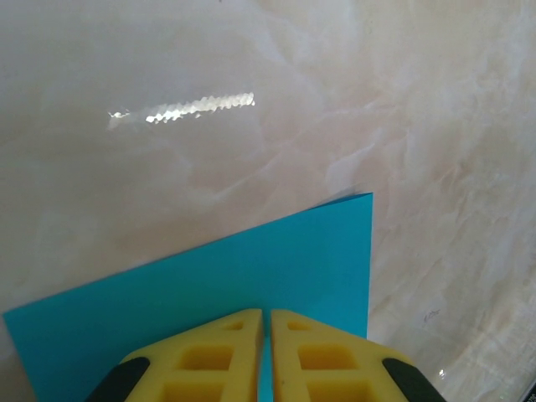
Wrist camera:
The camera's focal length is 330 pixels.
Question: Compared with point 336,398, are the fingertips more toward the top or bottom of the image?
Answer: Top.

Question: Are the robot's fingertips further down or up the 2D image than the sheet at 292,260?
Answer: Down.

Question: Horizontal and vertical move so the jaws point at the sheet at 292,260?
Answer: 8 mm right; 16 mm up.

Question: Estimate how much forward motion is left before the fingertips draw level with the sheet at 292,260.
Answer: Approximately 8 mm.

